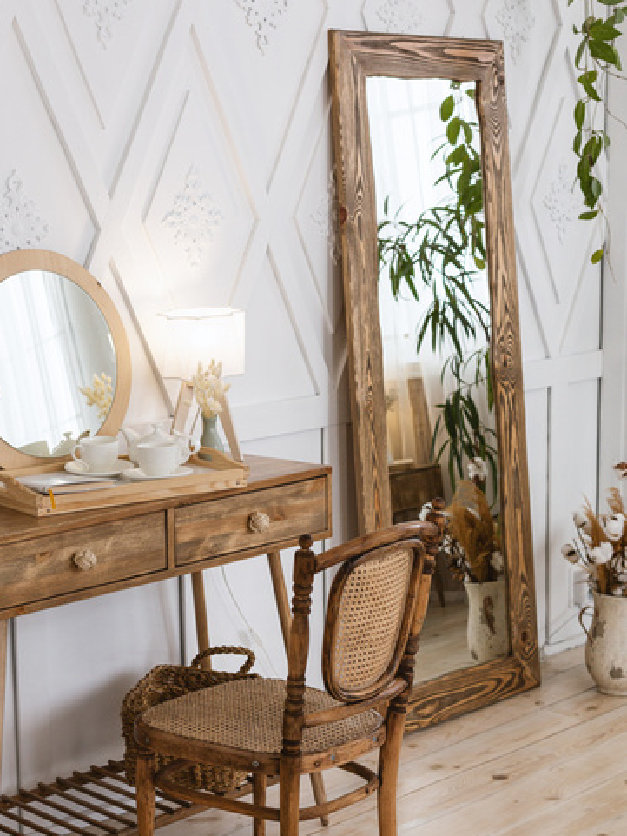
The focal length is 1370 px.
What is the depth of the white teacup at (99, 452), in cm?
292.2
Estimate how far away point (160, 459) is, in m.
2.932
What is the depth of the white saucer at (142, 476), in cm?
293.4
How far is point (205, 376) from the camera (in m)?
3.158
